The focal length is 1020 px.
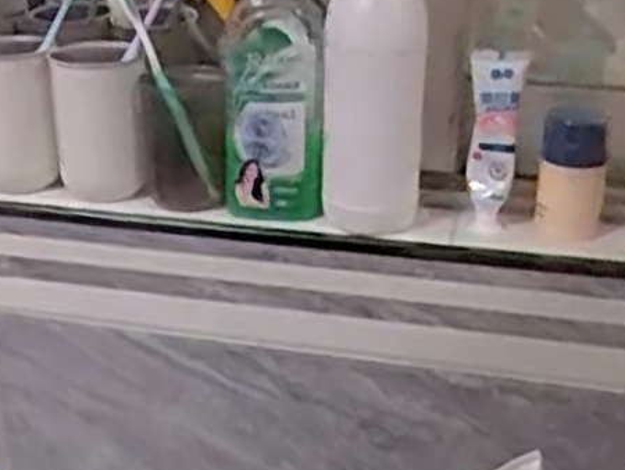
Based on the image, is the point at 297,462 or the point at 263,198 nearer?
the point at 263,198

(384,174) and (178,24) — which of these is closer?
(384,174)

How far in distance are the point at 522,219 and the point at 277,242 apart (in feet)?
0.68

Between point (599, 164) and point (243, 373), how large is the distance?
13.27 inches

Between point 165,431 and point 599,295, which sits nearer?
point 599,295

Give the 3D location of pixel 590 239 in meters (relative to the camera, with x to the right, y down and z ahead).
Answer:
(0.216, 0.004, 0.789)

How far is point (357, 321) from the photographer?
81.9 cm

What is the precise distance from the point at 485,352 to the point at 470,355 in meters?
0.01

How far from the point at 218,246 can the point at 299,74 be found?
157mm

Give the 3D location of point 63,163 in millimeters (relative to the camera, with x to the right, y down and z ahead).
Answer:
(-208, -60, 848)

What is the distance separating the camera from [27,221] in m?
0.87

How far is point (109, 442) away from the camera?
0.92 m

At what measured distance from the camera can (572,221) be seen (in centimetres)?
80.3

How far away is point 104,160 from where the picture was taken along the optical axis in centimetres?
84.2

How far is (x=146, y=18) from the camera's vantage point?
2.756 ft

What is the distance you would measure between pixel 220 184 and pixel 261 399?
0.19m

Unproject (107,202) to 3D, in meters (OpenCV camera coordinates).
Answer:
(-0.171, -0.027, 0.849)

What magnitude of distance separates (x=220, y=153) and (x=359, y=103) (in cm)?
13.1

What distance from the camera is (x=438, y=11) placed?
2.543 feet

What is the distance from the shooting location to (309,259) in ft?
2.65

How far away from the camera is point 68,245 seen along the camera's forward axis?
864 mm
